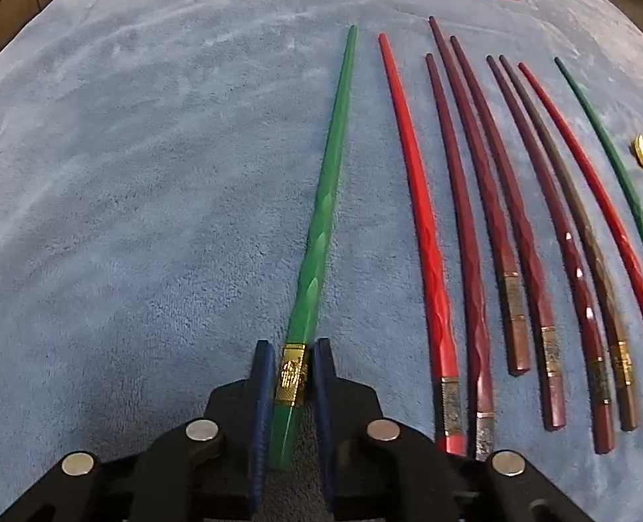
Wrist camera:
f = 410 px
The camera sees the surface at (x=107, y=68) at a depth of 0.18 m.
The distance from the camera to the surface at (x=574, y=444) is 0.12 m.
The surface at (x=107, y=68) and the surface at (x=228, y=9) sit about 0.09 m from each other.
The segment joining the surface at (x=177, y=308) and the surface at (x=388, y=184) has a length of 0.10 m.
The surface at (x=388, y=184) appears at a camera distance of 0.17 m.
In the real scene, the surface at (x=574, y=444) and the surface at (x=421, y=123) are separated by 0.16 m, point to point.
